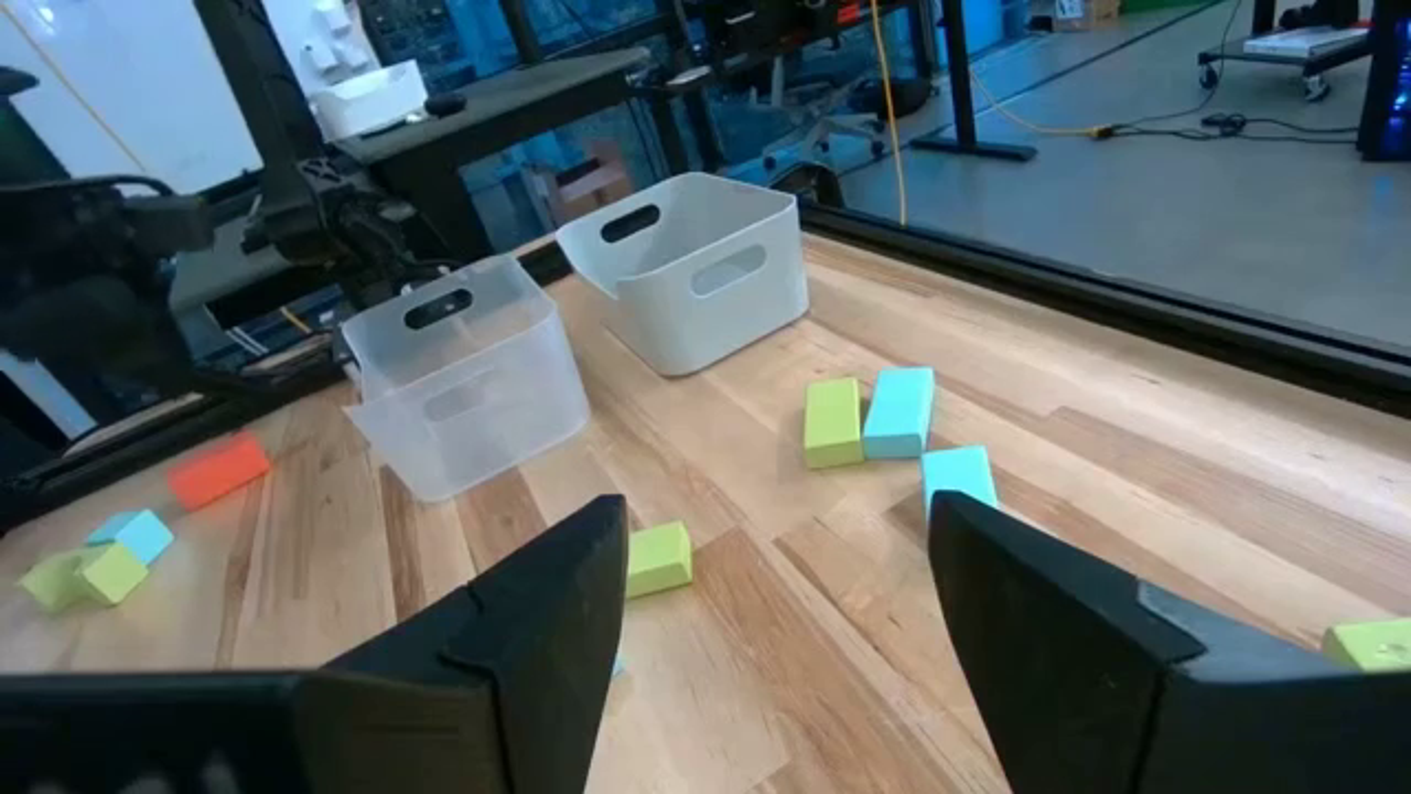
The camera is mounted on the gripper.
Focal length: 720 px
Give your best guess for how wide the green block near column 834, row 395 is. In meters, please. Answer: 0.029
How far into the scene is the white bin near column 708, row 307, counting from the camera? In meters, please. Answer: 0.478
